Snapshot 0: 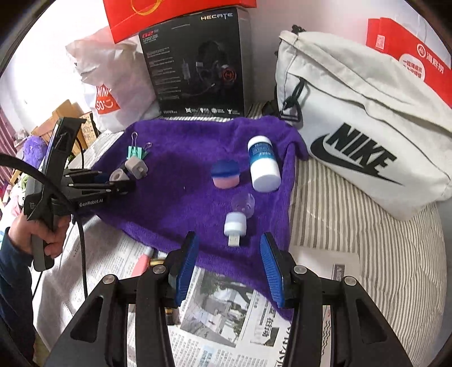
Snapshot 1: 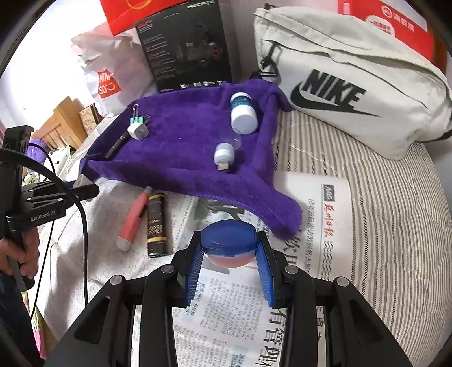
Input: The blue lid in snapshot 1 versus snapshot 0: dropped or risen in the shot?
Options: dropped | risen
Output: dropped
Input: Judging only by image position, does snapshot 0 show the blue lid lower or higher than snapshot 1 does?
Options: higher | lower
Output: higher
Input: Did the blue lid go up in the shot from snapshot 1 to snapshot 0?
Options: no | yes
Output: yes
